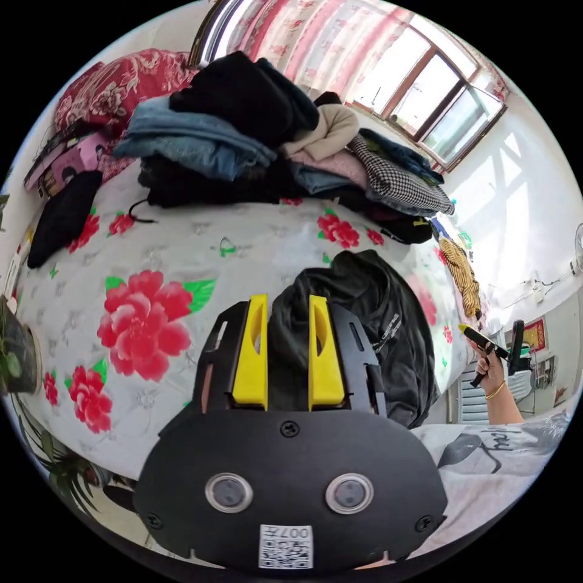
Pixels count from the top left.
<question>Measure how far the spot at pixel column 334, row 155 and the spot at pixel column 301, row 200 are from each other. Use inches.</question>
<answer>7.7 inches</answer>
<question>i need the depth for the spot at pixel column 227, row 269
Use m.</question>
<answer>0.344 metres</answer>
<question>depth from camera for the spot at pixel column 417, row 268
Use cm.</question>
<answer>61.8 centimetres</answer>
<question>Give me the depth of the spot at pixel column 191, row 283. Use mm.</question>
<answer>305 millimetres</answer>
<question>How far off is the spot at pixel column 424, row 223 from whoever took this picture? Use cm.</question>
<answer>56.8 centimetres</answer>
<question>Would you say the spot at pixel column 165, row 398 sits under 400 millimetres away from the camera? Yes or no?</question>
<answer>Yes</answer>
